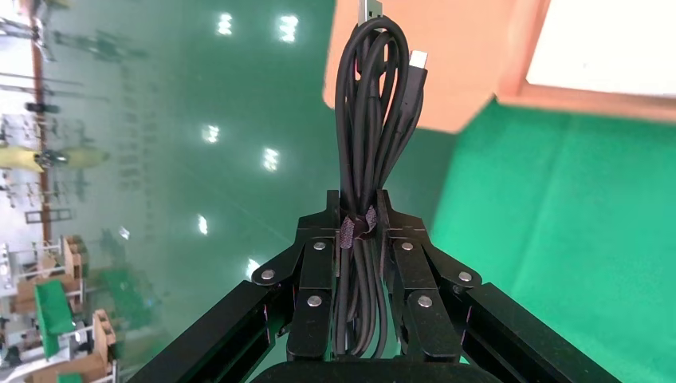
Say the depth of pixel (x=446, y=143).
A. 42.0 cm
B. 86.6 cm
C. 20.3 cm
Answer:
A. 42.0 cm
Find the distance between pixel (x=446, y=143) and pixel (x=524, y=191).
A. 16.9 cm
B. 10.3 cm
Answer:
B. 10.3 cm
Estimate how far from the lens pixel (x=379, y=170) is.
A. 15.1 cm
B. 31.5 cm
C. 7.2 cm
D. 65.8 cm
Answer:
A. 15.1 cm
Pick the farther one: pixel (x=312, y=67) or pixel (x=556, y=128).
A. pixel (x=556, y=128)
B. pixel (x=312, y=67)
Answer:
B. pixel (x=312, y=67)
Need depth of pixel (x=268, y=313) from the camera.
A. 2.1 cm
B. 3.5 cm
C. 6.0 cm
D. 10.0 cm
Answer:
D. 10.0 cm
From the camera's point of view, is pixel (x=524, y=191) or pixel (x=394, y=366) farther away?
A. pixel (x=524, y=191)
B. pixel (x=394, y=366)
Answer:
A. pixel (x=524, y=191)
